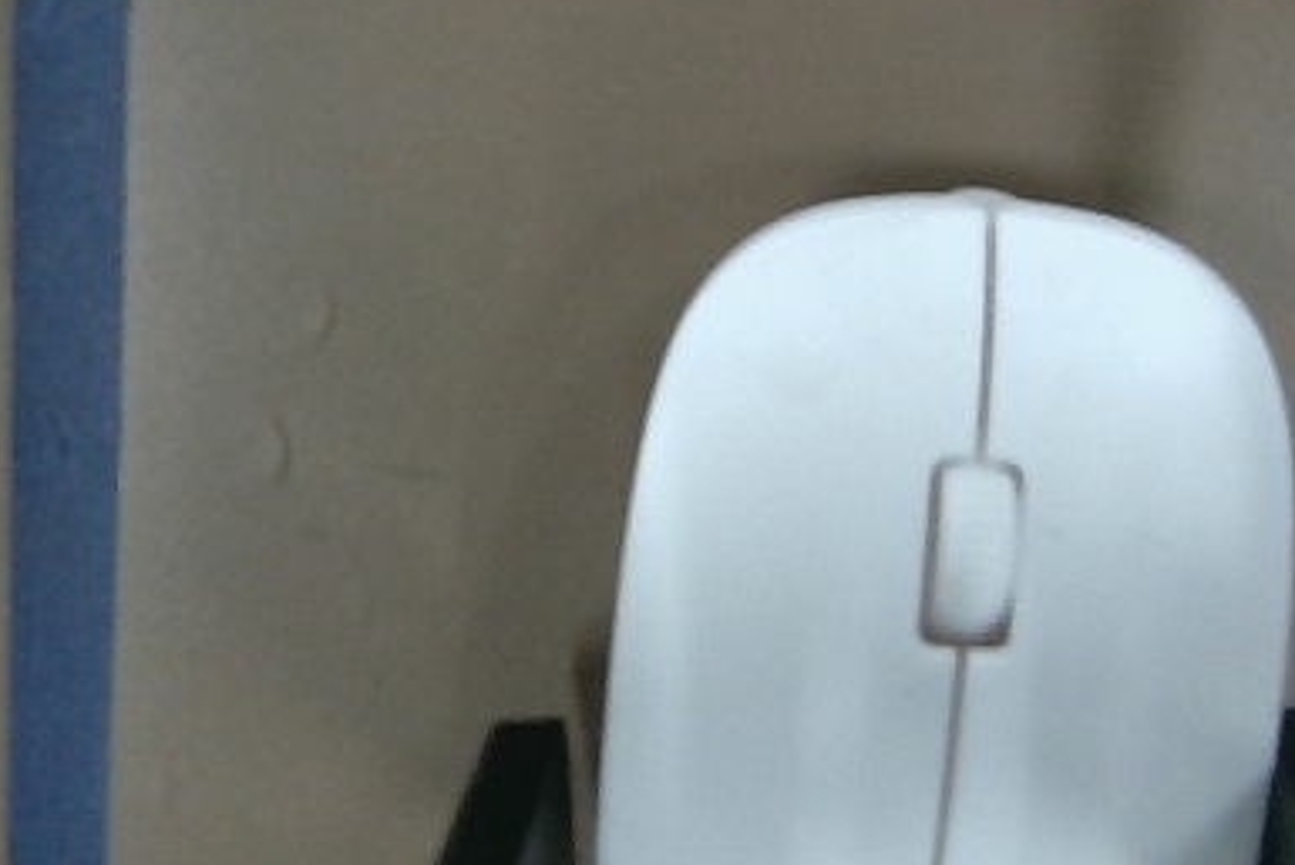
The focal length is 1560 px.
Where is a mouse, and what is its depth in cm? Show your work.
Pixel: (950, 644)
Edges: (620, 601), (1285, 638)
Span in pixels = sqrt((1285 - 620)^2 + (638 - 601)^2) = 666 px
Physical span ≈ 5.7 cm
Distance = focal length * physical span / span in pixels = 1560 * 5.7 / 666 = 13.4 cm
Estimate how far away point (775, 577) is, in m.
0.13
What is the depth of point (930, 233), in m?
0.13
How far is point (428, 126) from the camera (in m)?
0.14
